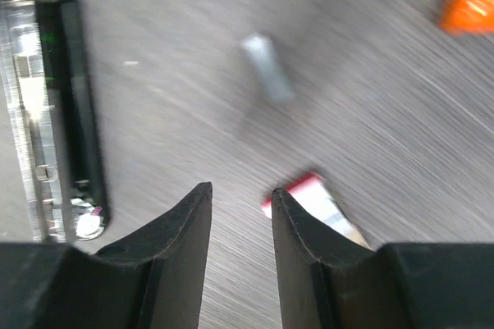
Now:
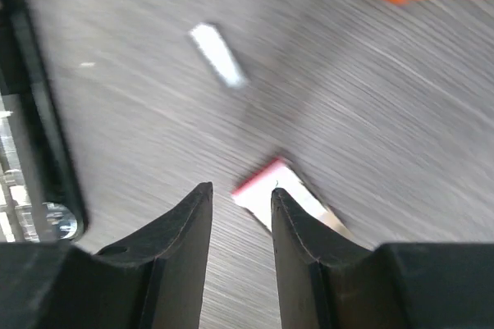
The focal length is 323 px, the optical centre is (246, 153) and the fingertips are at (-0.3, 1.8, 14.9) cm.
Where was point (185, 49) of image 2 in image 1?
[233, 58]
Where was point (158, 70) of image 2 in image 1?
[203, 76]
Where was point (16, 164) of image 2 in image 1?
[52, 159]
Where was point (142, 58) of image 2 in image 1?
[188, 62]
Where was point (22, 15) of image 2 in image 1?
[72, 7]
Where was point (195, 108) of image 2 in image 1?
[235, 117]
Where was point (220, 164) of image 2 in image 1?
[253, 175]
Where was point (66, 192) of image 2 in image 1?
[92, 189]
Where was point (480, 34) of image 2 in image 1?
out of view
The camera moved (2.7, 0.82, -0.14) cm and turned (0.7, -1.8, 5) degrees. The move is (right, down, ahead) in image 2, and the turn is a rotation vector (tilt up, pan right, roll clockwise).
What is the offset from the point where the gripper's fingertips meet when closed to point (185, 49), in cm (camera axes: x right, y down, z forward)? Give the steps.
Same point in image 1: (233, 58)
Lens distortion: small
Without the rotation = (233, 58) rotated by (-0.7, 1.8, -5) degrees = (235, 63)
Shift in x = 235 − 185 = 50 px
Pixels from centre = 235 − 246 = -11 px
Depth = (focal length × move right − pixels from centre × move ahead) / shift = (323 × 2.7 − (-11) × (-0.14)) / 50 = (872.1 − 1.54) / 50 = 870.56 / 50 = 17.4 cm
Right of the camera = (x − centre x) × depth / focal length = (185 − 246) × 17.4 / 323 = -3.3 cm
Down from the camera = (y − centre y) × depth / focal length = (49 − 153) × 17.4 / 323 = -5.6 cm
From the fingertips = (right, down, depth) − fingertips = (-3.3, -5.6, 17.4) − (-0.3, 1.8, 14.9) = (-3.0, -7.4, 2.5) cm
Between the fingers? no
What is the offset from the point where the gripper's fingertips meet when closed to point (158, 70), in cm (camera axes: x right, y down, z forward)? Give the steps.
Same point in image 1: (203, 76)
Lens distortion: small
Without the rotation = (203, 76) rotated by (-0.7, 1.8, -5) degrees = (207, 84)
Shift in x = 207 − 158 = 49 px
Pixels from centre = 207 − 246 = -39 px
Depth = (focal length × move right − pixels from centre × move ahead) / shift = (323 × 2.7 − (-39) × (-0.14)) / 49 = (872.1 − 5.46) / 49 = 866.64 / 49 = 17.7 cm
Right of the camera = (x − centre x) × depth / focal length = (158 − 246) × 17.7 / 323 = -4.8 cm
Down from the camera = (y − centre y) × depth / focal length = (70 − 153) × 17.7 / 323 = -4.5 cm
From the fingertips = (right, down, depth) − fingertips = (-4.8, -4.5, 17.7) − (-0.3, 1.8, 14.9) = (-4.5, -6.3, 2.8) cm
Between the fingers? no
